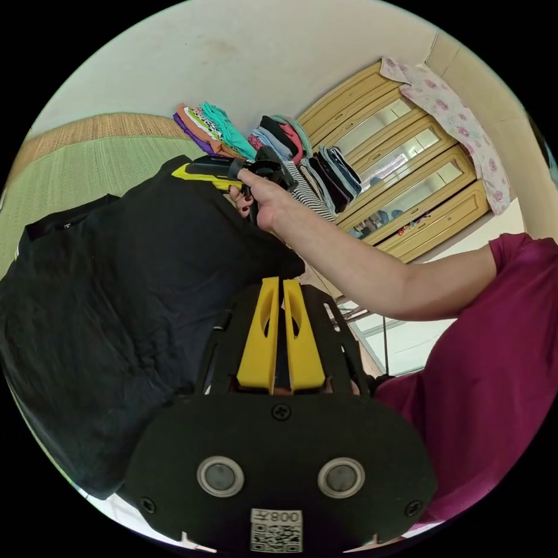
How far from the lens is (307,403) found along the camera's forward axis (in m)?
0.05

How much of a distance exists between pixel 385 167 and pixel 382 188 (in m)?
0.31

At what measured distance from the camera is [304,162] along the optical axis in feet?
5.13

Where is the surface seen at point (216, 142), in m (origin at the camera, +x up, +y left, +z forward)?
(0.971, 0.444, 0.924)

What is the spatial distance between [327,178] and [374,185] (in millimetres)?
965

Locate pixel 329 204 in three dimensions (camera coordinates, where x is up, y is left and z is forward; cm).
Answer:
(79.4, -53.2, 163.8)

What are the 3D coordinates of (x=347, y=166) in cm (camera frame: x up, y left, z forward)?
(118.1, -70.9, 145.1)

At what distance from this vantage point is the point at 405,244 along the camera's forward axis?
2066mm

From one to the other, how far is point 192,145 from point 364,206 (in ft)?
7.56

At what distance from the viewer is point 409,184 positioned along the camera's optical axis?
1.70 m

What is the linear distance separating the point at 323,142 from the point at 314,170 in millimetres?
876

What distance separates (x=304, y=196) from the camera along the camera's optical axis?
0.90 meters

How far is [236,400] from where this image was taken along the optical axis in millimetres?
51

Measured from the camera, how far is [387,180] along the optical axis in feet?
6.00

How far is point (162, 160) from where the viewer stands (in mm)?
615

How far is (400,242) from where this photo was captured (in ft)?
6.89

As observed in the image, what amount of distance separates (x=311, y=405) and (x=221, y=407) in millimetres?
32
